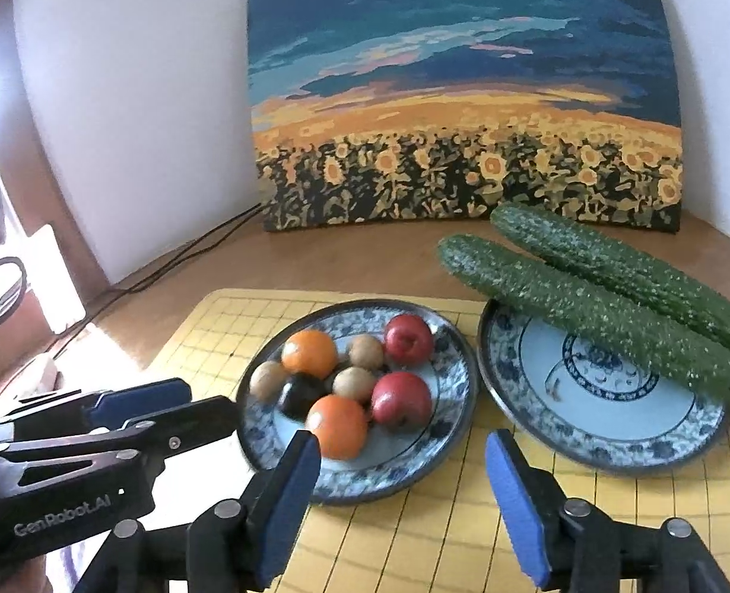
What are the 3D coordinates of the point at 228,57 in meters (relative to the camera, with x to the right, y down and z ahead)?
(-0.196, -0.336, 0.402)

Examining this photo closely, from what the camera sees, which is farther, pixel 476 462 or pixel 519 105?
pixel 519 105

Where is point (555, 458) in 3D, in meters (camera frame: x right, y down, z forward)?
(0.096, 0.081, 0.153)

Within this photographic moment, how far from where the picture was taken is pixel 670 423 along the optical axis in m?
0.138

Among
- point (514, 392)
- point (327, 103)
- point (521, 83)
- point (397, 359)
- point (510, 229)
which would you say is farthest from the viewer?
point (327, 103)

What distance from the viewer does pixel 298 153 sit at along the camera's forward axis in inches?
15.74

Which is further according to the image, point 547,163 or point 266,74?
point 266,74

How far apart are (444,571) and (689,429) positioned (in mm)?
152

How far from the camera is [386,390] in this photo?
17.6 centimetres

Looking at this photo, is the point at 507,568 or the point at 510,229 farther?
the point at 510,229

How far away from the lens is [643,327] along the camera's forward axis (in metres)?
0.147

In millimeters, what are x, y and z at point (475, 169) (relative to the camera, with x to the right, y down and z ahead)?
(109, -132, 346)

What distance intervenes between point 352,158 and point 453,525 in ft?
1.175

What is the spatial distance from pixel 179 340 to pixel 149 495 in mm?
254

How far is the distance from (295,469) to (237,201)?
0.489 m

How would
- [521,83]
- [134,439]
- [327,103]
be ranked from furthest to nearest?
[327,103]
[521,83]
[134,439]

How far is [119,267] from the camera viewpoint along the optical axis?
1.599 ft

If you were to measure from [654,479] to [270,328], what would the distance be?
0.284m

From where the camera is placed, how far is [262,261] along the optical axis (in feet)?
1.292

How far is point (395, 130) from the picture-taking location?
358mm

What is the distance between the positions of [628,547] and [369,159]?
0.390m

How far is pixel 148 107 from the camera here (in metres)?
0.397

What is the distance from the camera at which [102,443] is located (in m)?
0.090
